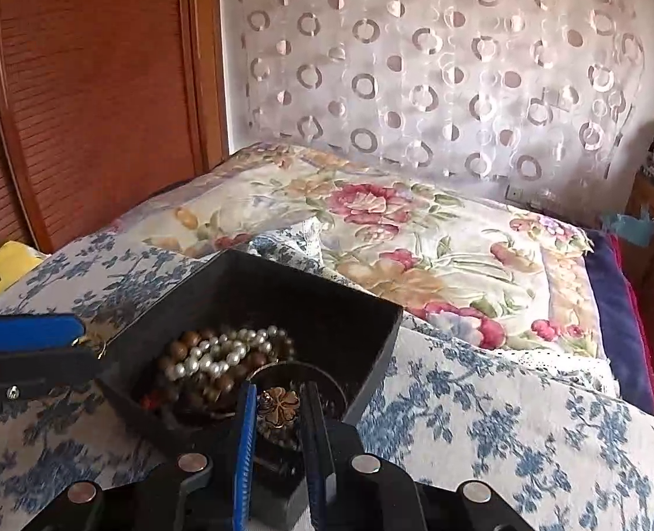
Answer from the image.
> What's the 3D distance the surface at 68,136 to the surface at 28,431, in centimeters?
Just about 88.9 cm.
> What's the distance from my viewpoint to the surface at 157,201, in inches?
Maybe 36.2 in.
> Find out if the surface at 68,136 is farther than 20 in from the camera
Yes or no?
yes
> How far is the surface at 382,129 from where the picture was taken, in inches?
Maybe 75.4 in.
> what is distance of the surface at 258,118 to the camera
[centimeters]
Its depth is about 212.9 cm.
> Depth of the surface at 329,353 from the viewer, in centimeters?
Depth: 22.7 cm.
